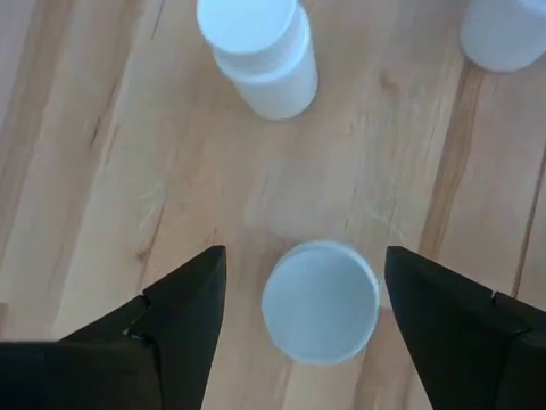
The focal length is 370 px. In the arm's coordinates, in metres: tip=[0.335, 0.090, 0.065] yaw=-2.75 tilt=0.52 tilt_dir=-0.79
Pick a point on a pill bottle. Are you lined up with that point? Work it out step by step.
Pill bottle: at (320, 302)
Spot straight below the gripper: (315, 265)
Gap right in the picture ~ 0.001 m
Gap up in the picture ~ -0.010 m
Picture right, in the arm's axes = (cos(yaw), sin(yaw)) = (cos(-2.75), sin(-2.75)) = (-0.924, -0.382)
Picture up, in the arm's axes = (-sin(yaw), cos(yaw)) = (0.382, -0.924)
Move = gap right * picture right + gap up * picture up = 0.001 * (-0.924, -0.382) + (-0.010) * (0.382, -0.924) = (-0.005, 0.009) m
Target = tip + move = (0.335, 0.090) + (-0.005, 0.009) = (0.330, 0.099) m
Distance to move = sqrt((-0.005)**2 + 0.009**2) = 0.010 m
Lined up (within 0.02 m)? 0.010 < 0.02, so yes
